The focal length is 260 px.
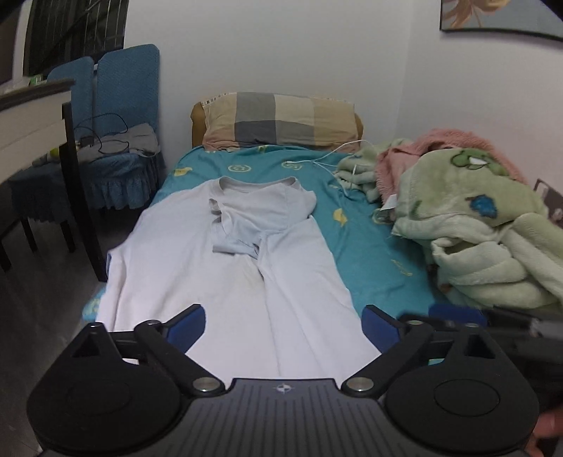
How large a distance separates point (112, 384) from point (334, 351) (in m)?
0.296

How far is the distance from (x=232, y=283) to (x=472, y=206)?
0.423 meters

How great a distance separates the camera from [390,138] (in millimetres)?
1382

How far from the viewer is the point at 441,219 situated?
0.412m

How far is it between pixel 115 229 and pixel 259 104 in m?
0.960

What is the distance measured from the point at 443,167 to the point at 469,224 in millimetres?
164

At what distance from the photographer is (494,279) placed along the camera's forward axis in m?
0.316

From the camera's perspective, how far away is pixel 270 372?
0.919 feet

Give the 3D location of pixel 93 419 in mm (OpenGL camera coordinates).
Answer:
(-43, -39, -37)

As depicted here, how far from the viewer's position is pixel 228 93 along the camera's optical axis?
106.0 centimetres

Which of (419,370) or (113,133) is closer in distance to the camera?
(419,370)

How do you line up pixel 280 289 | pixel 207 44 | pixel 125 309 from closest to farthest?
pixel 125 309 < pixel 280 289 < pixel 207 44

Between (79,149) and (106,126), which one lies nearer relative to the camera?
(79,149)

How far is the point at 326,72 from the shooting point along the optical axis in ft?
3.723

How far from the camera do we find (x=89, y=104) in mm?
933

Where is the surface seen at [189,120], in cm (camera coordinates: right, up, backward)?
(-49.7, 65.2, -120.4)

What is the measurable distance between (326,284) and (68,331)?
93.4 centimetres

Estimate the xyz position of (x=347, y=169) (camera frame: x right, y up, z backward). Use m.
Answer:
(0.224, 0.267, -0.889)

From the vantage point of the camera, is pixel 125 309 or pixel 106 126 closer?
pixel 125 309

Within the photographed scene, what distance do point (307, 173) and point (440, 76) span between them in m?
0.875

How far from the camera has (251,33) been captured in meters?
0.984

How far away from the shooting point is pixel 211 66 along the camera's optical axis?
106.1cm

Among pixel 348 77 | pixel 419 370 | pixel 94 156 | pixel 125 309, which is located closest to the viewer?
pixel 419 370
